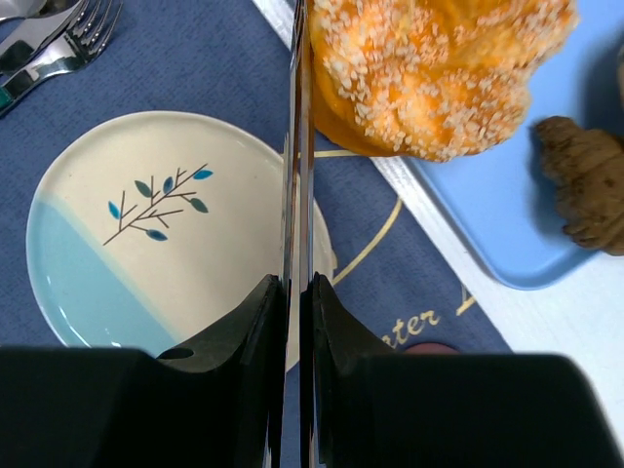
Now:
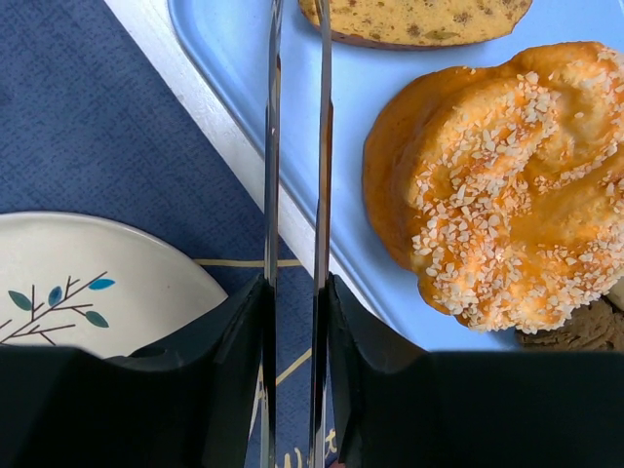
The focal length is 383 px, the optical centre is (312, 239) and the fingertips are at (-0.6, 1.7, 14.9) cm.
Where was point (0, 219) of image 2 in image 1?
[127, 119]
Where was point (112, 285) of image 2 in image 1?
[211, 175]
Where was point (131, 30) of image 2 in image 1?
out of view
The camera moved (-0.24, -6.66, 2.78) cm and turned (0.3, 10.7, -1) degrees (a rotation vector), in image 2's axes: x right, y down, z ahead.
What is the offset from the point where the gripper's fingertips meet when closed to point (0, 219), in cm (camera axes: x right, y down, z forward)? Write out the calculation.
Match in image 1: (127, 119)
Lens distortion: small
Corrected for the turn = (127, 119) rotated by (-0.3, -10.7, 1) degrees = (32, 103)
Parallax in y = 103 − 219 = -116 px
Pixels from centre = 103 − 239 = -136 px
Depth = (focal length × move down − pixels from centre × move ahead) ÷ parallax = (383 × (-6.66) − (-136) × 2.78) ÷ (-116) = (-2550.78 − (-378.08)) ÷ (-116) = -2172.7 ÷ (-116) = 18.7 cm
Right of the camera ≈ -15.5 cm
Down from the camera ≈ -1.0 cm
Offset = (right, down, depth) − fingertips = (-15.5, -1.0, 18.7) − (-0.6, 1.7, 14.9) = (-14.9, -2.7, 3.8) cm
If I closed now, would that point be between the fingertips? no
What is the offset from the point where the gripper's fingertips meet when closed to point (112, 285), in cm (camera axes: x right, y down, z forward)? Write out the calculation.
Match in image 1: (211, 175)
Lens distortion: small
Corrected for the turn = (211, 175) rotated by (-0.3, -10.7, 1) degrees = (131, 170)
Parallax in y = 170 − 285 = -115 px
Pixels from centre = 170 − 239 = -69 px
Depth = (focal length × move down − pixels from centre × move ahead) ÷ parallax = (383 × (-6.66) − (-69) × 2.78) ÷ (-115) = (-2550.78 − (-191.82)) ÷ (-115) = -2358.96 ÷ (-115) = 20.5 cm
Right of the camera = (x − centre x) × depth ÷ focal length = (112 − 312) × 20.5 ÷ 383 = -10.7 cm
Down from the camera = (y − centre y) × depth ÷ focal length = (285 − 239) × 20.5 ÷ 383 = 2.5 cm
Offset = (right, down, depth) − fingertips = (-10.7, 2.5, 20.5) − (-0.6, 1.7, 14.9) = (-10.1, 0.8, 5.6) cm
If I closed now, would that point be between the fingertips? no
